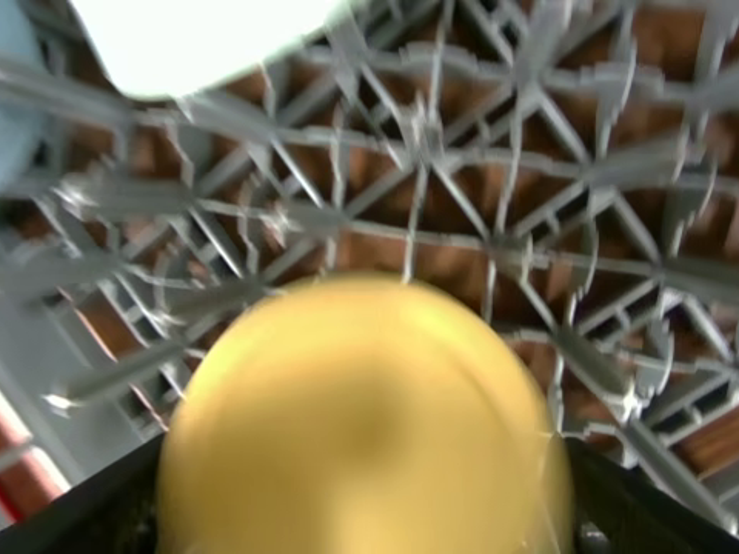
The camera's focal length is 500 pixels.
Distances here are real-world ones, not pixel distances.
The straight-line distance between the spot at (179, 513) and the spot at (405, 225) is 17.6 cm.
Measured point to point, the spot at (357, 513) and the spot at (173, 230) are 20.7 cm apart.
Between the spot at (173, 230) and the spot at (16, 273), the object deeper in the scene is the spot at (173, 230).
